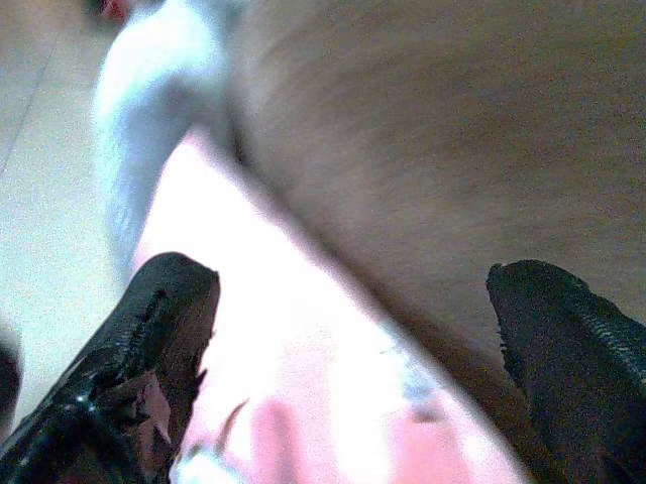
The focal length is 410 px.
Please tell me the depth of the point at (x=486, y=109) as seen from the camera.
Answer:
I'd say 15.9 cm.
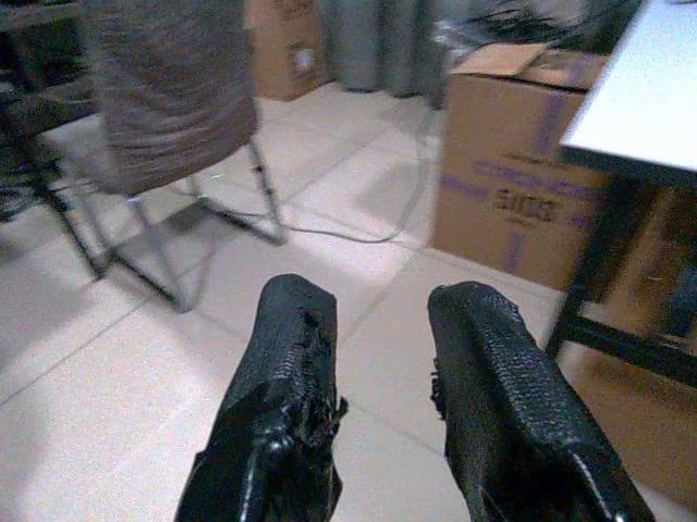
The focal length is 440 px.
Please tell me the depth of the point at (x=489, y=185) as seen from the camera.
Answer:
I'd say 109.9 cm.
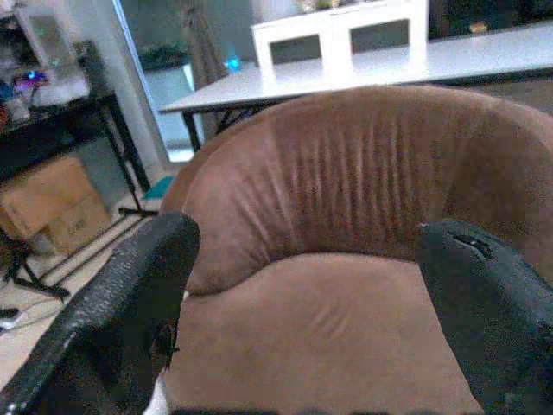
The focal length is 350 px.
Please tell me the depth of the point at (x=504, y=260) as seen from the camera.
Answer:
I'd say 7.3 cm.
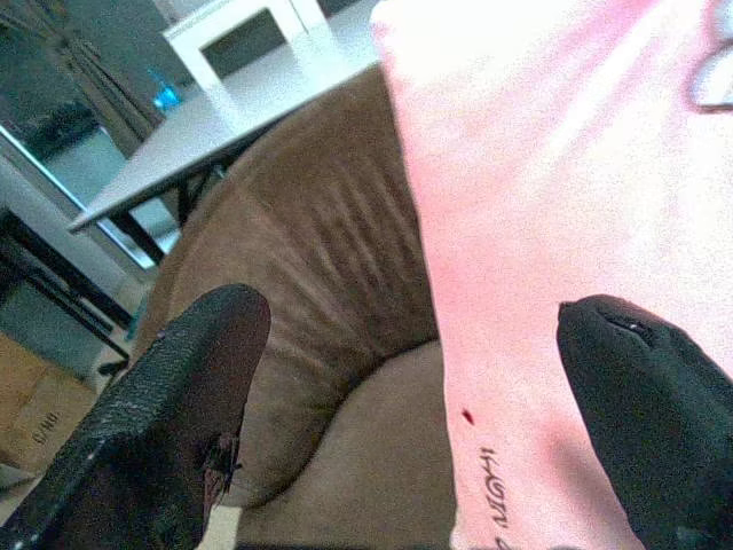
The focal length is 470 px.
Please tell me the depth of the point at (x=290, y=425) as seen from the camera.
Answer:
I'd say 65.7 cm.
